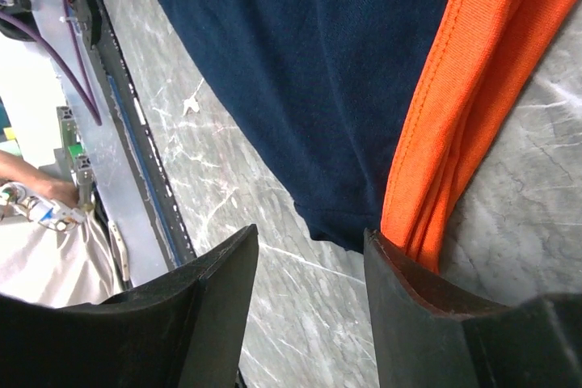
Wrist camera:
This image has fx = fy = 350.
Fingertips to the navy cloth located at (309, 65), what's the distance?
70 millimetres.
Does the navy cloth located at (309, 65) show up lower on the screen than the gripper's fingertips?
No.
